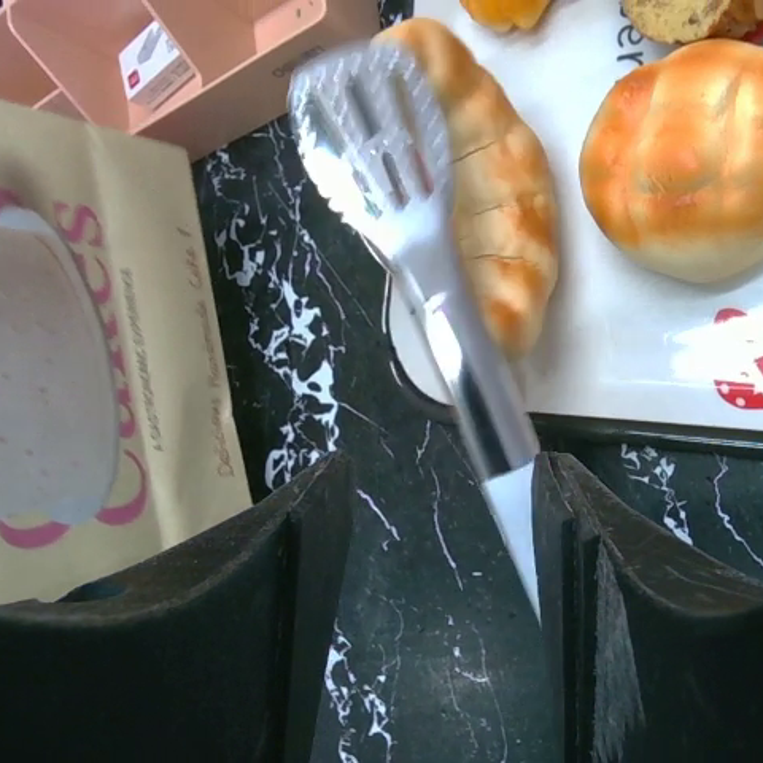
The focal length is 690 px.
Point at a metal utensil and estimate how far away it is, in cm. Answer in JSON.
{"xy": [367, 120], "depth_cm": 21.3}
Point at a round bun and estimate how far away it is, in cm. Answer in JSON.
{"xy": [704, 150], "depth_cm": 20.8}
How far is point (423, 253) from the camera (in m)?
0.22
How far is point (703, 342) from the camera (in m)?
0.25
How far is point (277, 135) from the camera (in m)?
0.37
